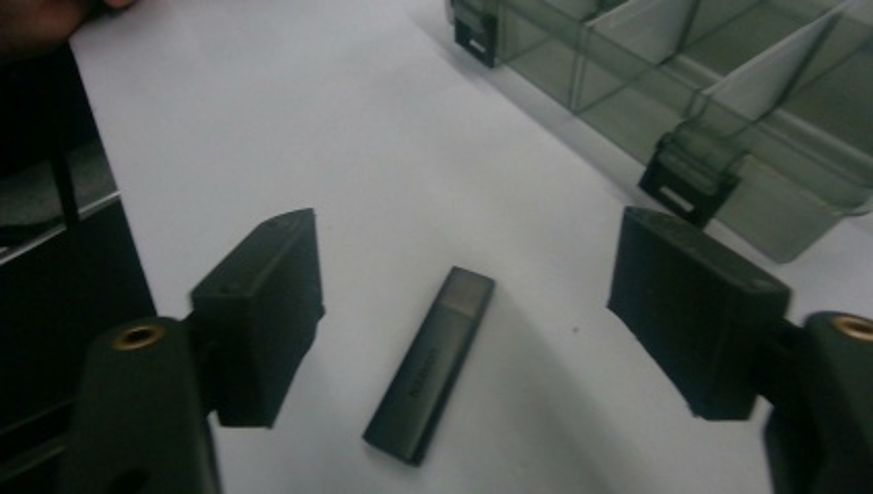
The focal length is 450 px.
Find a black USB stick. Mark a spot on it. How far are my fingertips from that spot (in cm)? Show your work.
Where the fingertips would meet: at (470, 281), depth ~ 11.2 cm
Black USB stick: at (398, 433), depth ~ 12.3 cm
Ahead = object depth - fingertip depth = 12.3 - 11.2 = 1.1 cm
Right of the fingertips ~ -1.9 cm
Down from the fingertips ~ 4.3 cm
Distance = sqrt(ahead**2 + right**2 + down**2) = sqrt(1.1**2 + (-1.9)**2 + 4.3**2) = 4.8 cm
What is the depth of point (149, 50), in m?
0.262
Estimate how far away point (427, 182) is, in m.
0.182
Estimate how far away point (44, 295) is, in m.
0.294
